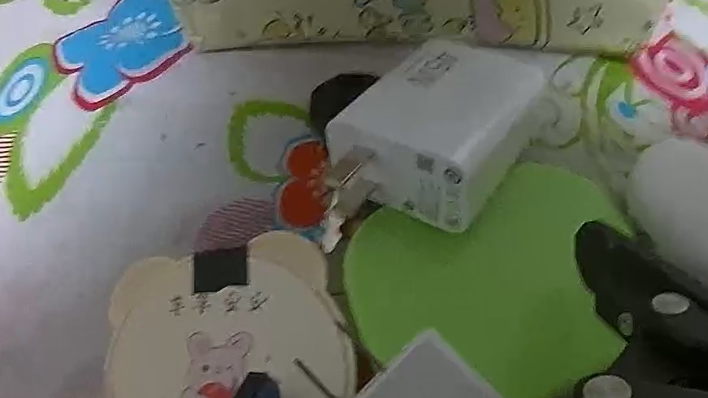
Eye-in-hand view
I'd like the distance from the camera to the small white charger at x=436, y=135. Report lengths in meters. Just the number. 0.130
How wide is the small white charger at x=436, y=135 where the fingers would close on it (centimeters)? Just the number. 4.7
